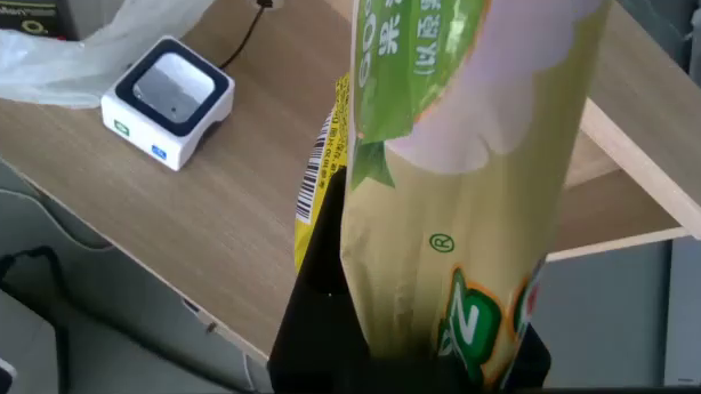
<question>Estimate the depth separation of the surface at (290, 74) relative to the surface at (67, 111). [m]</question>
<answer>0.125 m</answer>
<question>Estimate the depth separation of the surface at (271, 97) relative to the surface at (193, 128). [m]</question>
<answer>0.114 m</answer>
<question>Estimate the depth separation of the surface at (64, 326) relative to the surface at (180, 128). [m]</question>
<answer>0.554 m</answer>
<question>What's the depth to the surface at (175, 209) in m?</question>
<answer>0.421 m</answer>
